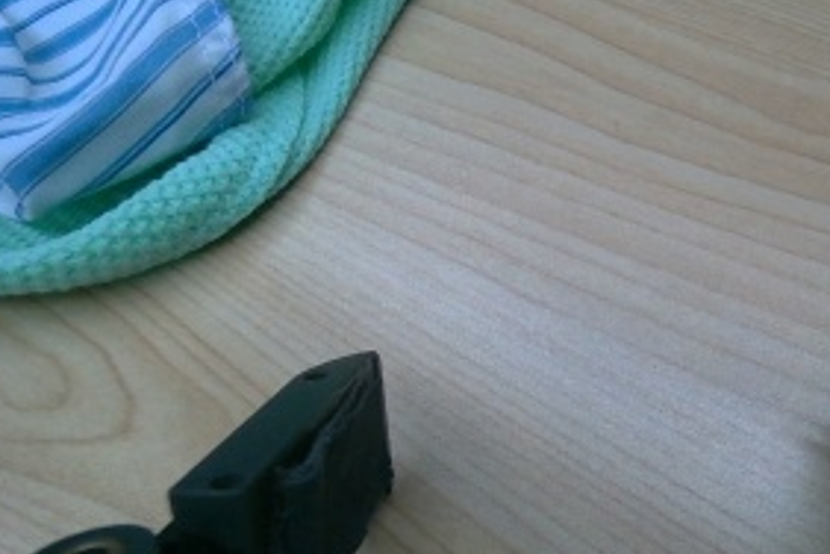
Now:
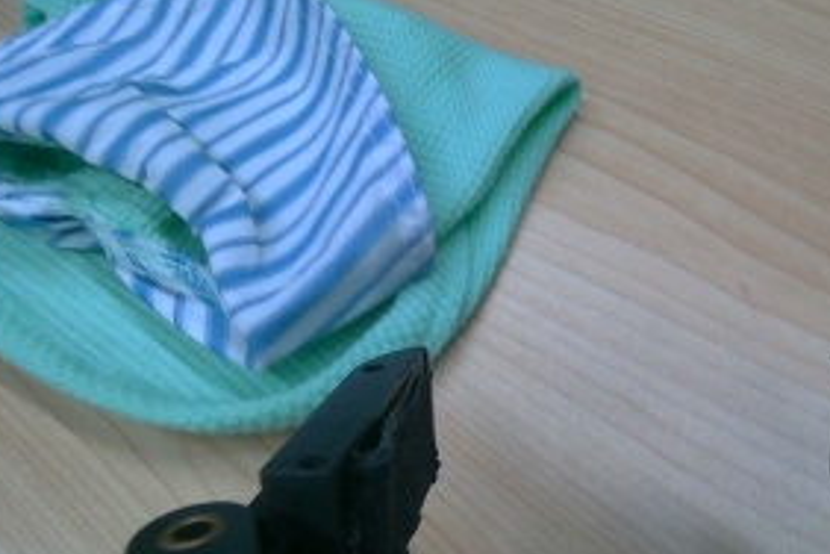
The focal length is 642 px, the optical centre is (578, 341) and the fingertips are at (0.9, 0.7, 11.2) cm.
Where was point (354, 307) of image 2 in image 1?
[151, 145]
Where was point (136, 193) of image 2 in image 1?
out of view
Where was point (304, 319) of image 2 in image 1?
[82, 154]
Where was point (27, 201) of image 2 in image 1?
out of view
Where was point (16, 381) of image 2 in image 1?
out of view
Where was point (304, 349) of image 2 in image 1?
[85, 189]
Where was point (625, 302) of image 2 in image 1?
[480, 144]
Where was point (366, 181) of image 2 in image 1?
[157, 1]
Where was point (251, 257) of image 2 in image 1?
[16, 90]
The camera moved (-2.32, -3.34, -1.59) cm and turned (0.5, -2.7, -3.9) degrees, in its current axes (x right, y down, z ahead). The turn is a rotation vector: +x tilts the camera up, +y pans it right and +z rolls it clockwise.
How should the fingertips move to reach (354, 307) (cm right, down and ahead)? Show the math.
In image 1: (151, 145)
Lens distortion: small
Without the rotation = (151, 145) rotated by (-0.5, 2.7, 3.9) degrees = (208, 130)
Shift in y = 130 - 307 = -177 px
Pixels from centre = 130 - 341 = -211 px
Depth = (focal length * move down - pixels from centre * move ahead) / shift = (642 * (-3.34) - (-211) * (-1.59)) / (-177) = (-2144.28 - 335.49) / (-177) = -2479.77 / (-177) = 14.0 cm
Right of the camera = (x - centre x) * depth / focal length = (354 - 578) * 14.0 / 642 = -4.9 cm
Down from the camera = (y - centre y) * depth / focal length = (307 - 341) * 14.0 / 642 = -0.7 cm
Offset = (right, down, depth) - fingertips = (-4.9, -0.7, 14.0) - (0.9, 0.7, 11.2) = (-5.8, -1.4, 2.8) cm
Is that point where the fingertips would close? no
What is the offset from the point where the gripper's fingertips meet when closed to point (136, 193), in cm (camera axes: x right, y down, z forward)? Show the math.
In image 1: out of view, so can't triangulate
Depth ≈ 14.9 cm
Right of the camera ≈ -10.4 cm
Down from the camera ≈ -3.5 cm
Offset = (right, down, depth) - fingertips = (-10.4, -3.5, 14.9) - (0.9, 0.7, 11.2) = (-11.3, -4.2, 3.7) cm
Is that point where the fingertips would close? no
